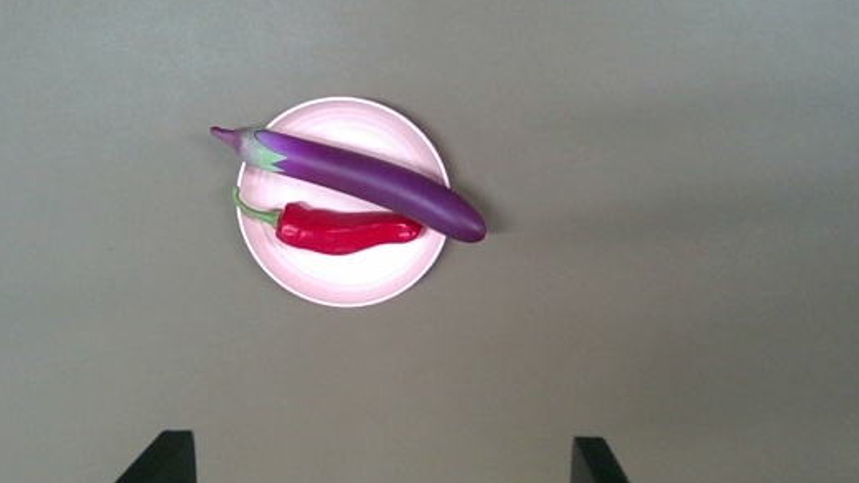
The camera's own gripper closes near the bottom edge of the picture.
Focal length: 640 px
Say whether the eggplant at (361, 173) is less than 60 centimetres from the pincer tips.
yes
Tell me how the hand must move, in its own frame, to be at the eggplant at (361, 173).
left by 4.3 centimetres, then up by 7.9 centimetres, then forward by 39.0 centimetres
